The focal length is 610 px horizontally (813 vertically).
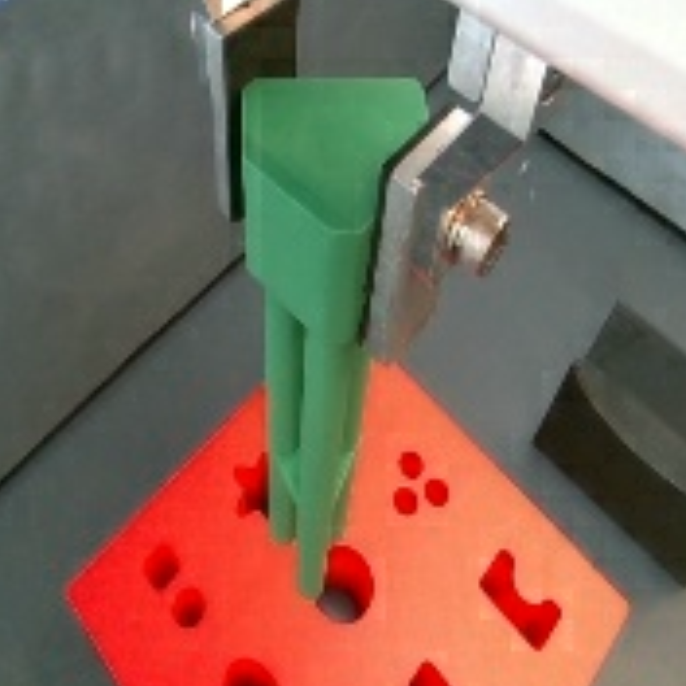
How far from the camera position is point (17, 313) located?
39.4 centimetres

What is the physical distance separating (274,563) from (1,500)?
0.205 meters

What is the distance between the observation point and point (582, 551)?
1.398 ft

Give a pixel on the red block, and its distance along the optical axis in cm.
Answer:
(516,672), 33.5 cm

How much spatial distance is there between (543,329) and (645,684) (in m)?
0.208

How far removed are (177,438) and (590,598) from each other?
0.914 feet

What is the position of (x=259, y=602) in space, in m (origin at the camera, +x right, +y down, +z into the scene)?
(-0.047, 0.110, 0.337)

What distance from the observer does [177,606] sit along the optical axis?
13.22 inches

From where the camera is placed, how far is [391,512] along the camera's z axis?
1.217ft

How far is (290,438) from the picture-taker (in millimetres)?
197

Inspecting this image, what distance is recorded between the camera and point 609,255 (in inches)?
21.95

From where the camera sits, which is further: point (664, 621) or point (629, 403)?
point (629, 403)

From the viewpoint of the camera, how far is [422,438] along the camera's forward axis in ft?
1.301

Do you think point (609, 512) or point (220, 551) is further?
point (609, 512)

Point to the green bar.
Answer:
(313,341)

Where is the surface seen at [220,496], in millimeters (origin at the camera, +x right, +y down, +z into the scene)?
(-75, 70, 364)

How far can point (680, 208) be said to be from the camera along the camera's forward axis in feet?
1.862

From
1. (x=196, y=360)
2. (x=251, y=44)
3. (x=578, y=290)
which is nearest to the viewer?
(x=251, y=44)

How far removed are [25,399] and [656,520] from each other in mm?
427
